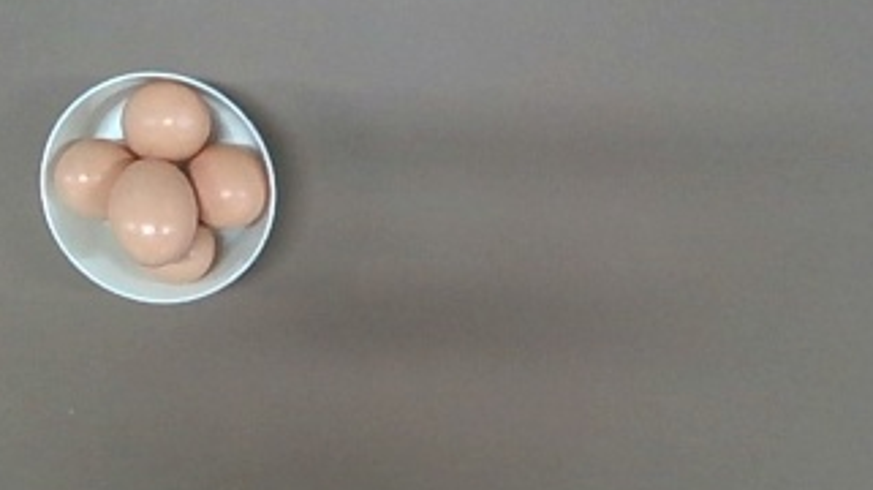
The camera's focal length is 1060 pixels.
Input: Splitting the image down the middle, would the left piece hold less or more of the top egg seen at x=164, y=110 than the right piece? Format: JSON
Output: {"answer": "more"}
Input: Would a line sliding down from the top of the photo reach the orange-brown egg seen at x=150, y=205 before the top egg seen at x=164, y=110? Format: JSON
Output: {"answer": "no"}
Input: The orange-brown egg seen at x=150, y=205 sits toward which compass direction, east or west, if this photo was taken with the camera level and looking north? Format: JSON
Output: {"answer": "west"}
